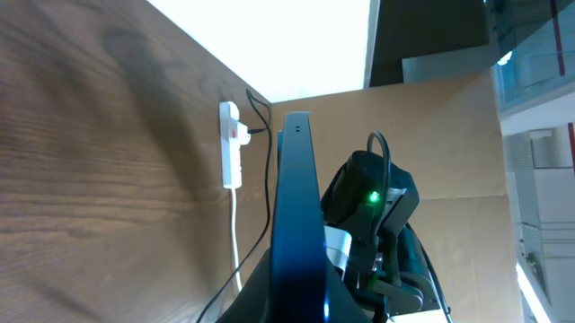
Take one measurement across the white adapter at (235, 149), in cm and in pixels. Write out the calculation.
Actual size: about 20.4 cm
Endpoints: (233, 103), (237, 186)
Size in pixels = sqrt((237 - 233)^2 + (186 - 103)^2) = 83 px
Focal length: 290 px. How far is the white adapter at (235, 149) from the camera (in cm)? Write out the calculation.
Depth = focal length * actual size / size in pixels = 290 * 20.4 / 83 = 71.3 cm
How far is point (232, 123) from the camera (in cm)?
68.5
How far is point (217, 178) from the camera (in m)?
0.658
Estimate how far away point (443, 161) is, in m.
0.942
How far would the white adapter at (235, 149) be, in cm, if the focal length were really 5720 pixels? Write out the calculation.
Depth = focal length * actual size / size in pixels = 5720 * 20.4 / 83 = 1405.9 cm
